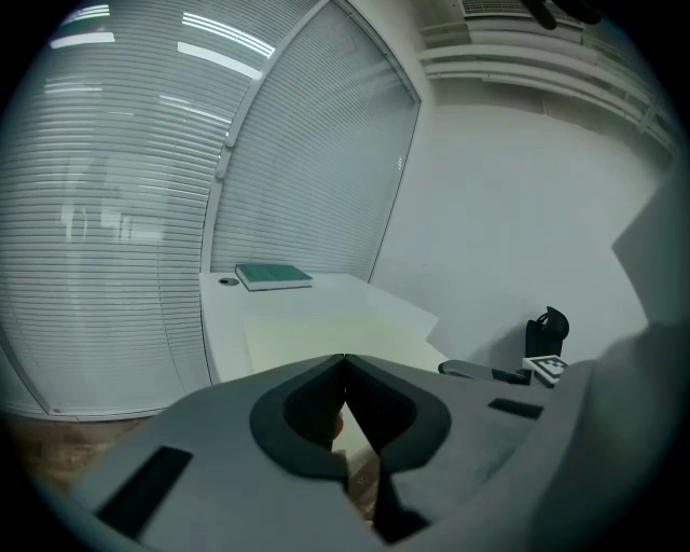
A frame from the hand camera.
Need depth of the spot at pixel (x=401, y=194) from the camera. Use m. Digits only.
1.143
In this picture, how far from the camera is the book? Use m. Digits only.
0.549
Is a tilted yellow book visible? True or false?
false
